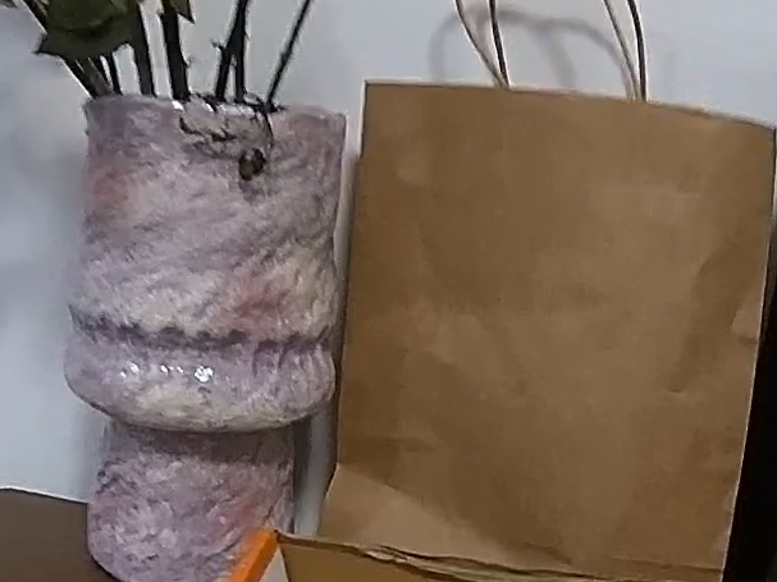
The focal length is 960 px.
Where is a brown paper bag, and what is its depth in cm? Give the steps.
Pixel: (558, 261)
Endpoints: (352, 223), (765, 268)
Size in the image = sqrt((765 - 352)^2 + (268 - 223)^2) = 415 px
True size ≈ 20.4 cm
Distance from the camera = focal length * true size / size in the image = 960 * 20.4 / 415 = 47.2 cm
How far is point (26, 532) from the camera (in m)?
0.52
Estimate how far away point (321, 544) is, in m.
0.39
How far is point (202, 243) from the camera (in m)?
0.41
